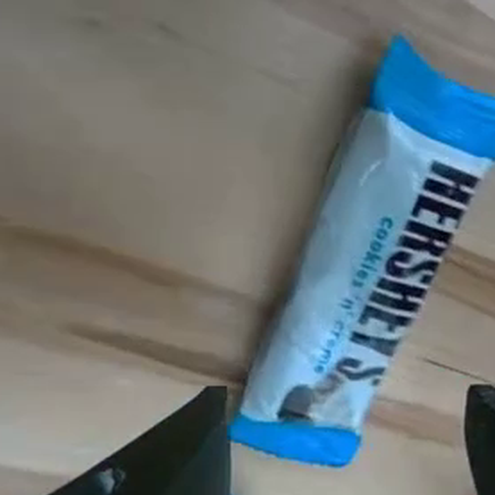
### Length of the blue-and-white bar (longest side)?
9.3 cm

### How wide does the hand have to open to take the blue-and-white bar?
2.9 cm

